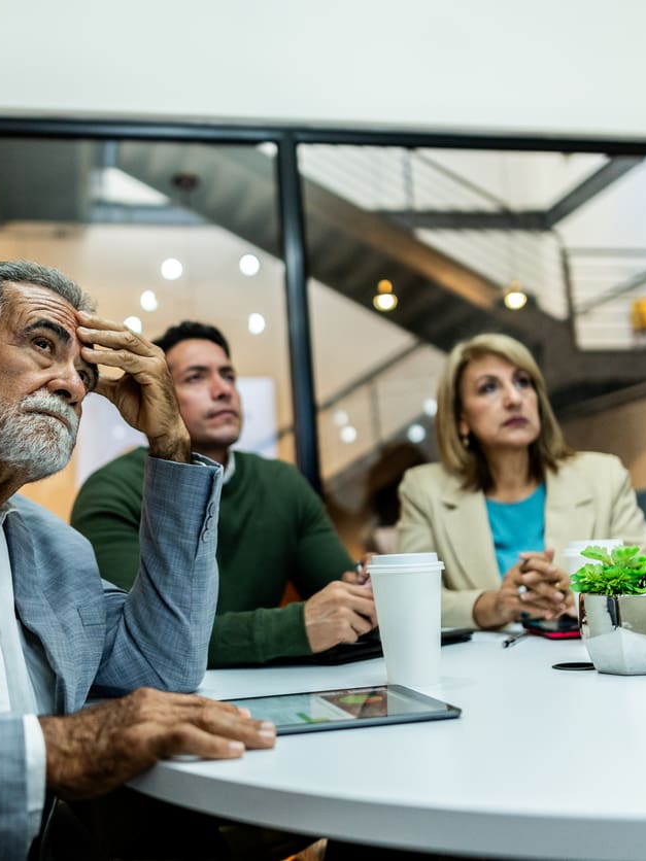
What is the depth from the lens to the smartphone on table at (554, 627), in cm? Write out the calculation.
Edges: (523, 628), (580, 627)
Real size across the view: about 10.4 cm
Size in the image = sqrt((580 - 523)^2 + (628 - 627)^2) = 57 px
Focal length: about 870 px
Distance = focal length * real size / size in the image = 870 * 10.4 / 57 = 158.7 cm
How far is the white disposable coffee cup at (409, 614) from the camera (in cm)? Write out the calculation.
Edges: (407, 553), (403, 686)
Real size across the view: about 16.7 cm
Size in the image = sqrt((407 - 403)^2 + (686 - 553)^2) = 133 px
Distance = focal length * real size / size in the image = 870 * 16.7 / 133 = 109.2 cm
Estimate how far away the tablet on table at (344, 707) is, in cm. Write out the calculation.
Edges: (227, 701), (460, 714)
Real size across the view: about 23.9 cm
Size in the image = sqrt((460 - 227)^2 + (714 - 701)^2) = 233 px
Distance = focal length * real size / size in the image = 870 * 23.9 / 233 = 89.2 cm
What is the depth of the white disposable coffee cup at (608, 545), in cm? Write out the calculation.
Edges: (566, 569), (622, 540)
Real size across the view: about 10.8 cm
Size in the image = sqrt((622 - 566)^2 + (569 - 540)^2) = 63 px
Distance = focal length * real size / size in the image = 870 * 10.8 / 63 = 149.1 cm
